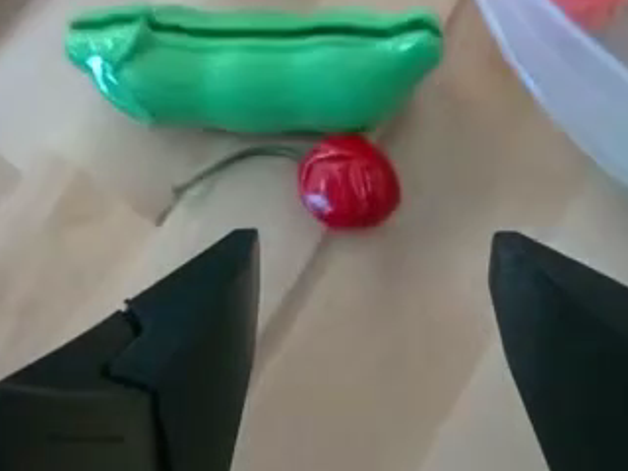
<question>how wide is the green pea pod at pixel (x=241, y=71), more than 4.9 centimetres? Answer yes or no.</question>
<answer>no</answer>
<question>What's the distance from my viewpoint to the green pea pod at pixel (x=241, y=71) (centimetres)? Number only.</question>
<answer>15.3</answer>
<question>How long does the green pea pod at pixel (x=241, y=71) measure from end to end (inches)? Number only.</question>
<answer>3.4</answer>
